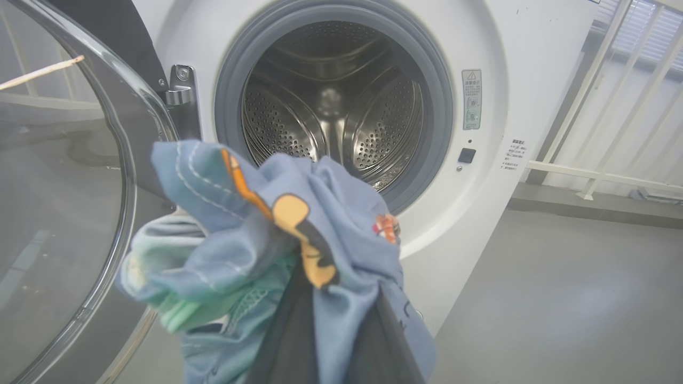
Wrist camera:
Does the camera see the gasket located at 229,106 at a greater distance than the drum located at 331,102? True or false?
False.
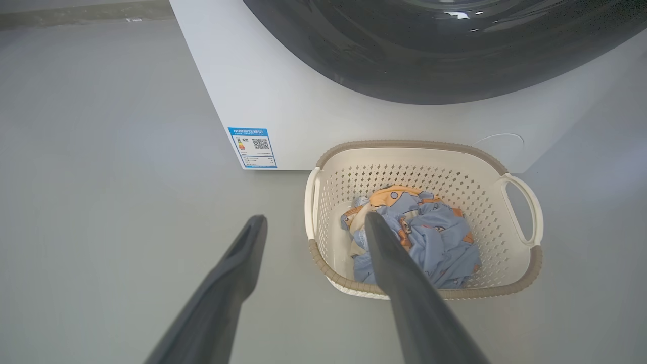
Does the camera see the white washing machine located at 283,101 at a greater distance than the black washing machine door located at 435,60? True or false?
True.
